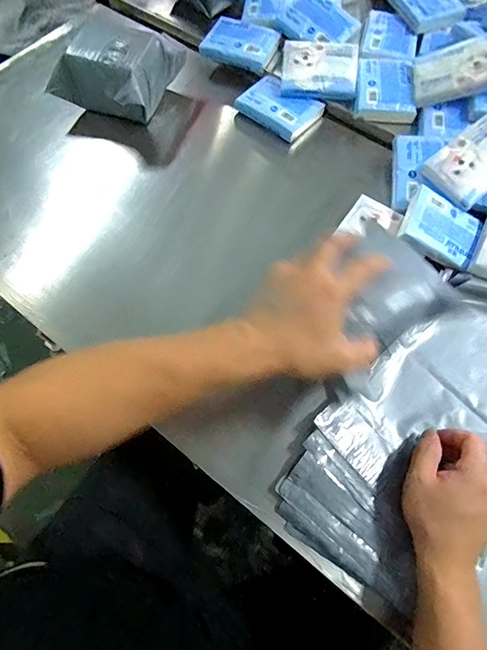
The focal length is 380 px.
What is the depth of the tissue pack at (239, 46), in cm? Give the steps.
Endpoints: (207, 33), (275, 55)
Real span ~ 12.0 cm
Span in the image = sqrt((275 - 207)**2 + (55 - 33)**2) = 71 px
Distance = focal length * real span / span in the image = 380 * 12.0 / 71 = 64.2 cm
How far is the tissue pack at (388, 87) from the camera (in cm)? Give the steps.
Endpoints: (385, 58), (385, 123)
Real span ~ 10.0 cm
Span in the image = 123 - 58 = 65 px
Distance = focal length * real span / span in the image = 380 * 10.0 / 65 = 58.5 cm
